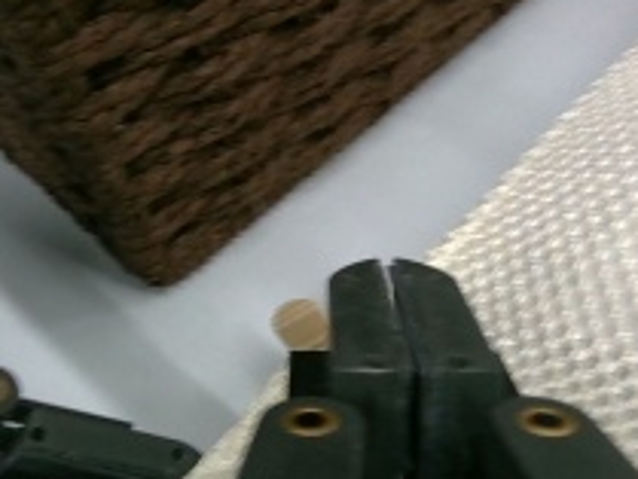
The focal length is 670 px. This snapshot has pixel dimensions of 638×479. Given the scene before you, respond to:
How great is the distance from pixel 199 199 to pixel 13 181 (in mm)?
70

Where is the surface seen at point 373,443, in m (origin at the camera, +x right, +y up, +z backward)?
(0.006, -0.024, -0.075)

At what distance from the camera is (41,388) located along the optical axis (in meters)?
0.16

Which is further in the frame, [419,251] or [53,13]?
[419,251]

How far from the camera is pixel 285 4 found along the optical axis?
0.14 meters

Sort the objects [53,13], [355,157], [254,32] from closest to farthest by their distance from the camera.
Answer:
1. [53,13]
2. [254,32]
3. [355,157]

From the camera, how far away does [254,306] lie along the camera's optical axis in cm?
16.6

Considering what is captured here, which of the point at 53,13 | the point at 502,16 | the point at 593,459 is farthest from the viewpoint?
the point at 502,16

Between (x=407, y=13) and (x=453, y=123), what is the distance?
37 millimetres

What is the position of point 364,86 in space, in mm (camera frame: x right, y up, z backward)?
(12, 39, -173)

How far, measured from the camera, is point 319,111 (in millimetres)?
165

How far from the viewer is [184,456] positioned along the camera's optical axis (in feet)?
0.37

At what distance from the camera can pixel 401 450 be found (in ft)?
0.25

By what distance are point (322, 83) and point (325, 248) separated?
4.2cm

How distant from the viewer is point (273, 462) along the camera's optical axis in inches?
2.47

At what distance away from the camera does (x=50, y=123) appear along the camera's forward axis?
0.13 meters

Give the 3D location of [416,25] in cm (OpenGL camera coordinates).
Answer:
(2.5, 5.5, -17.5)

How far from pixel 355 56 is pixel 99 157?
69 mm

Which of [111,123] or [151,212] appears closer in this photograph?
[111,123]

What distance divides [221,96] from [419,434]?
0.09 m

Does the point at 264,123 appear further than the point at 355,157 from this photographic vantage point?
No

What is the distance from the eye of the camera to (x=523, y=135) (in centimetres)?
18.9

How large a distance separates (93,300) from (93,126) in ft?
0.21
